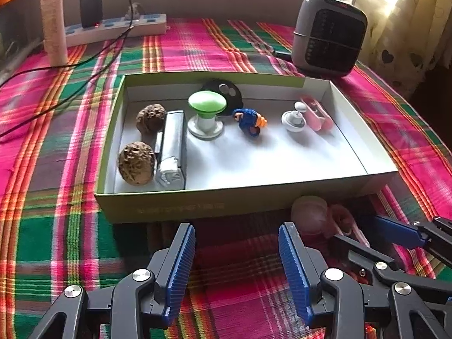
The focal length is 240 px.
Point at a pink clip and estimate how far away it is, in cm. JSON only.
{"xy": [317, 118], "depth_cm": 24.0}
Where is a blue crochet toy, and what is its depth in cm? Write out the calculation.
Position in the image: (250, 122)
Opposite edges: (234, 110), (260, 129)
Apparent size = √((260 - 234)² + (129 - 110)²) = 32 px
Actual size ≈ 3.0 cm
Depth = focal length × actual size / apparent size = 240 × 3.0 / 32 = 22.5 cm
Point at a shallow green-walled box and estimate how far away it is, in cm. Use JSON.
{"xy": [235, 172], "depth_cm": 19.5}
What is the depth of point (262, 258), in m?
0.153
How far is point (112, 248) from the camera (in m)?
0.138
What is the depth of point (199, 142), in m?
0.209
